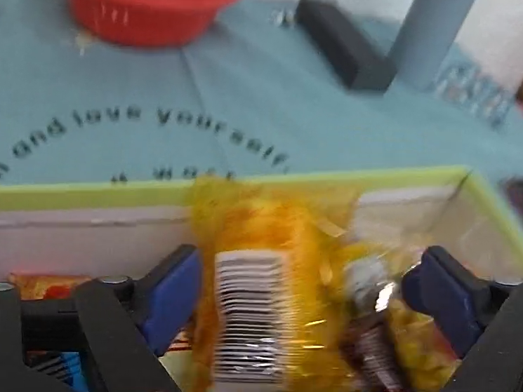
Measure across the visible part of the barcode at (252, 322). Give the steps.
Real size ≈ 2.3 cm
Edges: (218, 321), (292, 324)
Apparent size = √((292 - 218)² + (324 - 321)²) = 74 px
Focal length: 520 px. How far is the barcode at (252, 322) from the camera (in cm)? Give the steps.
Depth = focal length · real size / apparent size = 520 · 2.3 / 74 = 16.2 cm
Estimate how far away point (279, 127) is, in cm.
42.9
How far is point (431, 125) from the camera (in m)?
0.523
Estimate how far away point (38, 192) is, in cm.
18.2
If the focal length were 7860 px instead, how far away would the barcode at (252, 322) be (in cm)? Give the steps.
Depth = focal length · real size / apparent size = 7860 · 2.3 / 74 = 244.3 cm
